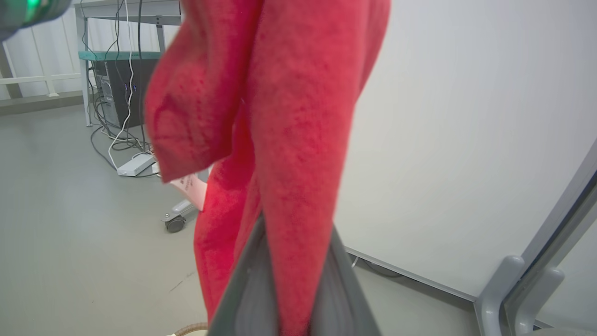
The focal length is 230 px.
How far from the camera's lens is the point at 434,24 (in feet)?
1.390

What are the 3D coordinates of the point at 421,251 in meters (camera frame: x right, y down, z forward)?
(0.327, 0.224, 0.609)

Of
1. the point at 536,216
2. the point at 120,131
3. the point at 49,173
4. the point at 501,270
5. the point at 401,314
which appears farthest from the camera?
the point at 120,131

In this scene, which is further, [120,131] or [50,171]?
[120,131]

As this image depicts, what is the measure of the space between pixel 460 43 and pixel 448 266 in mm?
526

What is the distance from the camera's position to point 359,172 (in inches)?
23.74

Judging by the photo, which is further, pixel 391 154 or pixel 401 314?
pixel 401 314

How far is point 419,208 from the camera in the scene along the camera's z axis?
569mm

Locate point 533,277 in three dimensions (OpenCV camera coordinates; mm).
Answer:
(546, 255, 506)

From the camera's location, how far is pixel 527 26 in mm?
366

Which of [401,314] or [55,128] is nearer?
[401,314]

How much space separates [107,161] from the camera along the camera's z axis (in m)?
1.183

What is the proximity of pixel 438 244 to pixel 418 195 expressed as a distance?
0.482 feet

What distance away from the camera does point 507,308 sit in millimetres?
555

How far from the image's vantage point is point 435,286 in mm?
629

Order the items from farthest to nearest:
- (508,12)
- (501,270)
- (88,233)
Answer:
(88,233) > (501,270) > (508,12)

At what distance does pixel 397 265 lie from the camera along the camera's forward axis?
0.655m

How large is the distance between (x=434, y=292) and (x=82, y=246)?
1.114 m

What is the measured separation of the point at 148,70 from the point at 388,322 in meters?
1.891

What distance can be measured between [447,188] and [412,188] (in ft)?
0.239

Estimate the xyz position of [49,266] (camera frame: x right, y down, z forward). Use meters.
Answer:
(-0.733, 0.290, 0.625)

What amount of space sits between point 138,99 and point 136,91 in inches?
2.11

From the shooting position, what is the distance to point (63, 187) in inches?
37.83
